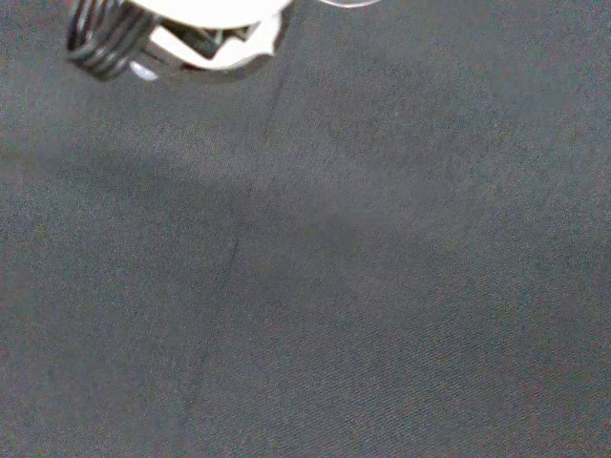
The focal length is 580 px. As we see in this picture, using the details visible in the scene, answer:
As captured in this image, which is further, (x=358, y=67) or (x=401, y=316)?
(x=358, y=67)

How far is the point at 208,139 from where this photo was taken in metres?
0.201

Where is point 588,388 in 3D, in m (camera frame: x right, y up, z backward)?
(0.093, -0.053, -0.195)

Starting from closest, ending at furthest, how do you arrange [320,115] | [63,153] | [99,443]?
[99,443], [63,153], [320,115]

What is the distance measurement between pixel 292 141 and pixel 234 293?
0.194 ft

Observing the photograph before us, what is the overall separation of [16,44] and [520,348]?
0.648ft

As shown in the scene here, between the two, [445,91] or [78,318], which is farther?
[445,91]

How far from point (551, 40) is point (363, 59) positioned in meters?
0.085

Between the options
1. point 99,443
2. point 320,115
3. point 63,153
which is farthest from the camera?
point 320,115

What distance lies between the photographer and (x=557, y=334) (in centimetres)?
20.0

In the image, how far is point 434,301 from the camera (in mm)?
195

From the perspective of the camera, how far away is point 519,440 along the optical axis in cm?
18.4

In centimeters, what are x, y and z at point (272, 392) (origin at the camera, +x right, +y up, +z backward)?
(-1.1, -4.9, -17.5)

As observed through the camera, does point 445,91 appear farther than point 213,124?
Yes

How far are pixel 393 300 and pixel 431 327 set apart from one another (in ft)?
0.049

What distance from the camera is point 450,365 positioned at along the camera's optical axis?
0.618ft

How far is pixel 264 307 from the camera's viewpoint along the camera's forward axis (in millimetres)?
184

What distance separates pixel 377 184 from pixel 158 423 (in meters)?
0.106

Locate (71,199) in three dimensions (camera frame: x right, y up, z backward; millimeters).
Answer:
(-74, 9, -184)

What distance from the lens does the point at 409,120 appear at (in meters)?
0.219

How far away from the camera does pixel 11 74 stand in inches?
7.66

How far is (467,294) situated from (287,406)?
72 millimetres

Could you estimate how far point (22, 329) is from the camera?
16.8 cm
